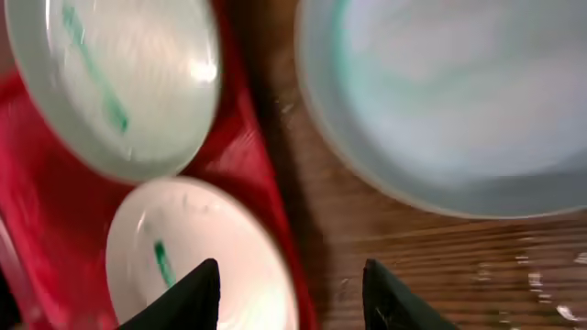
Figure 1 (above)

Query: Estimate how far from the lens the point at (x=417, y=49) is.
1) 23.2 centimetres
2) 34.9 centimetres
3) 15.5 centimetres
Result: 3
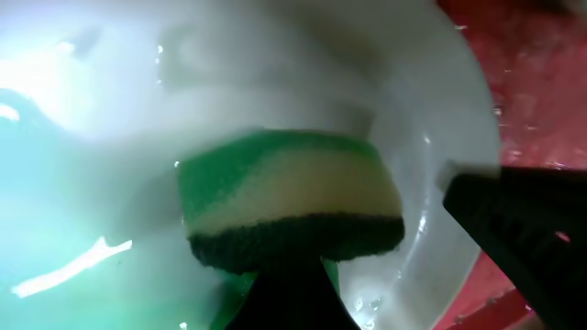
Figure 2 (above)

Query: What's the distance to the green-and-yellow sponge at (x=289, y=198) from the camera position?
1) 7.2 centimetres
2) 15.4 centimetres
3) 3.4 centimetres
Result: 1
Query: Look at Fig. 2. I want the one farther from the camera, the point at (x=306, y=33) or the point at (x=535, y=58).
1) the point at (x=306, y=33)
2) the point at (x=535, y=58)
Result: 2
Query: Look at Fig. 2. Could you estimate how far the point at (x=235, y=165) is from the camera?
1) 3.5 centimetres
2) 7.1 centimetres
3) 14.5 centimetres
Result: 2
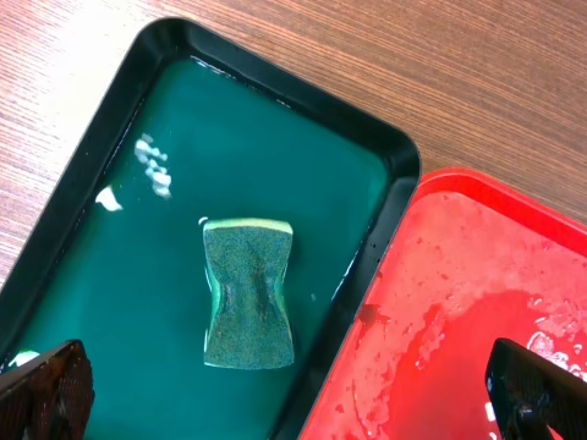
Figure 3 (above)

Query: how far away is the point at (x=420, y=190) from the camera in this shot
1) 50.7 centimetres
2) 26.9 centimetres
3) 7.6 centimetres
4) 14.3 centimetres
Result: 2
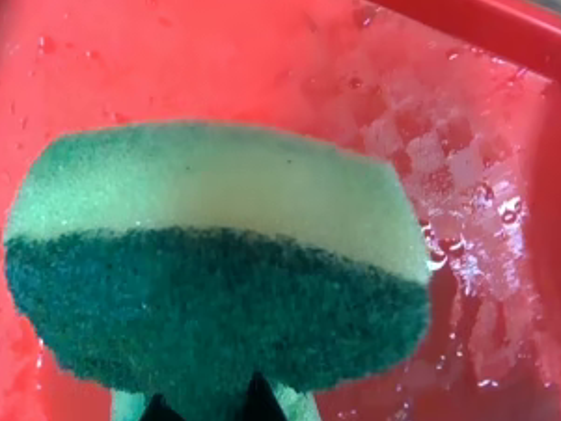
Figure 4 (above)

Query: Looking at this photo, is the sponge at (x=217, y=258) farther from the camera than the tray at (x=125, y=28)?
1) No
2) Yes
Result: 1
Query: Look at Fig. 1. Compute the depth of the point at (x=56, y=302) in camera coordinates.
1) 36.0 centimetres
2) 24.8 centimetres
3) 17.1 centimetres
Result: 1
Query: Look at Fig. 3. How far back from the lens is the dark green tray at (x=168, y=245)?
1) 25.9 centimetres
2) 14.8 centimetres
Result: 1
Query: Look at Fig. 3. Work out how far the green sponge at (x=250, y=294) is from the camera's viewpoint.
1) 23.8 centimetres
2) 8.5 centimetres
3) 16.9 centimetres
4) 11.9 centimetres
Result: 1
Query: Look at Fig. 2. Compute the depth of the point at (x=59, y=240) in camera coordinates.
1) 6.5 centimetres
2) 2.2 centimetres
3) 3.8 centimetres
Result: 1
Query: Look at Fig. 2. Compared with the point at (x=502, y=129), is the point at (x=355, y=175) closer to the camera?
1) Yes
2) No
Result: 1
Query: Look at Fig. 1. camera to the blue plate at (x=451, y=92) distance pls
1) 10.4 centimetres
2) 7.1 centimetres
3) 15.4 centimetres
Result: 3
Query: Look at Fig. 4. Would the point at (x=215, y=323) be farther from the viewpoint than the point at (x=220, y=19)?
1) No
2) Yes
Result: 1
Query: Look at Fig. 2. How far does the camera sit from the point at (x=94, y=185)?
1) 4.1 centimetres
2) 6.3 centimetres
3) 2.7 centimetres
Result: 2
